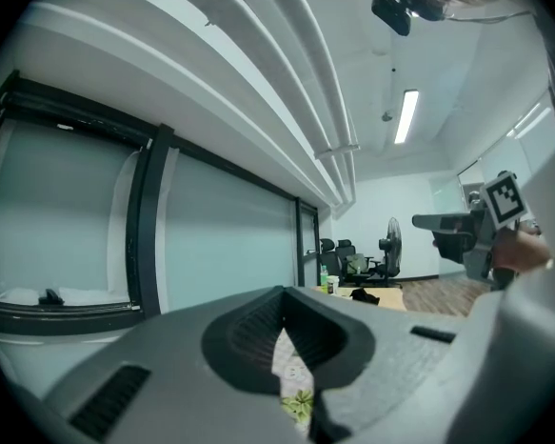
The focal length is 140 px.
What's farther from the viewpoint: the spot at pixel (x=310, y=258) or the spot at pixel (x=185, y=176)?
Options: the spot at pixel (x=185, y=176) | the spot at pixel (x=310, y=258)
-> the spot at pixel (x=310, y=258)
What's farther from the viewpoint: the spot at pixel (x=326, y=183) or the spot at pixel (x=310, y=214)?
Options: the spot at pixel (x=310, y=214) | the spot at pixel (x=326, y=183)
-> the spot at pixel (x=310, y=214)
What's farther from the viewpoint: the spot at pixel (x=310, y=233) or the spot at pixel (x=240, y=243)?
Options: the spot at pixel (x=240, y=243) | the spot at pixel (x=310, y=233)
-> the spot at pixel (x=310, y=233)
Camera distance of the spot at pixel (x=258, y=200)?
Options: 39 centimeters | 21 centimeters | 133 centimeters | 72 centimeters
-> 133 centimeters
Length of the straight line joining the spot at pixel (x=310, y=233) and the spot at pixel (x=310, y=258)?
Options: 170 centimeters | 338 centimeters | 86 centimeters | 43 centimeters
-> 43 centimeters
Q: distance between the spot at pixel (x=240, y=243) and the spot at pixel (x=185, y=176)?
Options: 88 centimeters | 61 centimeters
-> 61 centimeters
